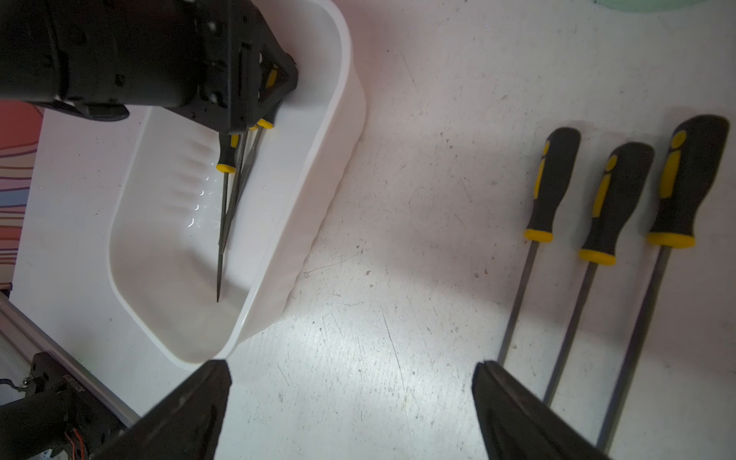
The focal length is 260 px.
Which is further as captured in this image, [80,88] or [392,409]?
[392,409]

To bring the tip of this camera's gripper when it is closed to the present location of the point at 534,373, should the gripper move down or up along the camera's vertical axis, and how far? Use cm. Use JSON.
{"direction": "down", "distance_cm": 3.2}

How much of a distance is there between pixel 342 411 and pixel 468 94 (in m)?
0.241

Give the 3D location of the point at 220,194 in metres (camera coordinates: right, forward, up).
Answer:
(-0.139, 0.263, 0.034)

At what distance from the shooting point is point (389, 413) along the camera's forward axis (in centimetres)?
18.8

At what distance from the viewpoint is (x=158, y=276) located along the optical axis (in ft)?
0.778

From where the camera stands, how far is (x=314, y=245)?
0.220 m

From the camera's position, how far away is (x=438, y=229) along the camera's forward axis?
0.609 feet

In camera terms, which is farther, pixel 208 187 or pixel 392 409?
pixel 208 187

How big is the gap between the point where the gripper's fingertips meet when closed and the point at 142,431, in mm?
62

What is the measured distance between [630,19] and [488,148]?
0.336 ft

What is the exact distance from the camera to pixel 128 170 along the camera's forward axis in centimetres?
22.4

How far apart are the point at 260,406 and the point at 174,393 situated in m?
0.186

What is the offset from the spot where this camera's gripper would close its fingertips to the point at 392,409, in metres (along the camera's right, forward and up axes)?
(0.025, 0.092, -0.071)

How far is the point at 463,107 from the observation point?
0.186m

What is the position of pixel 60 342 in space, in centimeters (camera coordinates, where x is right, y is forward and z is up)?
(-40.5, 35.1, -14.4)

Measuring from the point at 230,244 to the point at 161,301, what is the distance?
0.069 metres

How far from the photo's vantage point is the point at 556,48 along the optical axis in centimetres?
16.9

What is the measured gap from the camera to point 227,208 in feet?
0.841

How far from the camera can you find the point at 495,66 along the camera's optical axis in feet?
0.592

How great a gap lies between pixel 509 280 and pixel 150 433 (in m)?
0.183

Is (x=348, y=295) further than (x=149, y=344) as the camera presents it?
No

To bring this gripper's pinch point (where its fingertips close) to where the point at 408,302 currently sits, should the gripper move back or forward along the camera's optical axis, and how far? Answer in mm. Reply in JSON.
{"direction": "forward", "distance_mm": 94}

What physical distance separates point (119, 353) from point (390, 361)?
33.0 cm

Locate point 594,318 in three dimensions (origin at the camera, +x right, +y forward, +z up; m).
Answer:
(0.139, 0.151, -0.048)

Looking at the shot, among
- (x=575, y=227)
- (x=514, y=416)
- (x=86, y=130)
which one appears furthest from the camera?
(x=86, y=130)

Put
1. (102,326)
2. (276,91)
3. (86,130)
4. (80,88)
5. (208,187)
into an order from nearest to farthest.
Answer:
(80,88) < (276,91) < (208,187) < (102,326) < (86,130)
